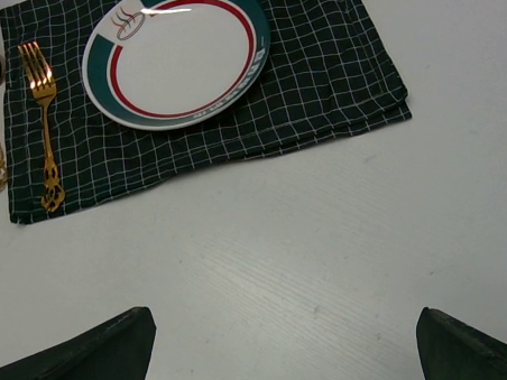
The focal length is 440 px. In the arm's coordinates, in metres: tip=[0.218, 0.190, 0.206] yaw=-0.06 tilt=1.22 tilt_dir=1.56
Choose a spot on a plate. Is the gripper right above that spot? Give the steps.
Plate: pixel (175, 48)
Where the gripper would land: (321, 376)
Error right in the picture ≈ -0.146 m
Error up in the picture ≈ 0.340 m
Picture right, in the arm's axes = (cos(yaw), sin(yaw)) = (cos(-0.06), sin(-0.06)) = (0.998, -0.060)
Picture up, in the arm's axes = (-sin(yaw), cos(yaw)) = (0.060, 0.998)
Move = error right · picture right + error up · picture up = -0.146 · (0.998, -0.060) + 0.340 · (0.060, 0.998) = (-0.125, 0.348) m
Target = tip + move = (0.218, 0.190) + (-0.125, 0.348) = (0.093, 0.538) m
Distance to move = √((-0.125)² + 0.348²) = 0.370 m
Lined up (within 0.02 m)? 0.370 ≥ 0.02, so no
